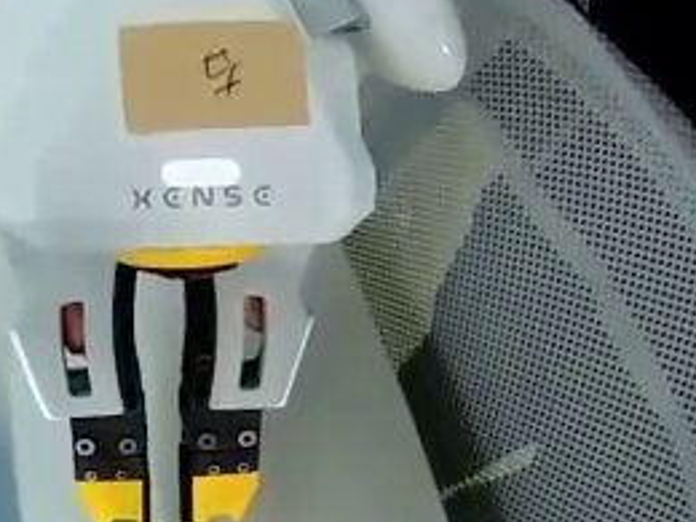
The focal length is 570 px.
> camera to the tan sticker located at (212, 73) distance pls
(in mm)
71
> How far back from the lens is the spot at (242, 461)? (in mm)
159
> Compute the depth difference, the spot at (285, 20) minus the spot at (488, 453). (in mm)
-200
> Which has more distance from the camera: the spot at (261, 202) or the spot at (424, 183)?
spot at (424, 183)
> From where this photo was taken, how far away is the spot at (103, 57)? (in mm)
68
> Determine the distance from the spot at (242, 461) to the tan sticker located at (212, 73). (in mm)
123
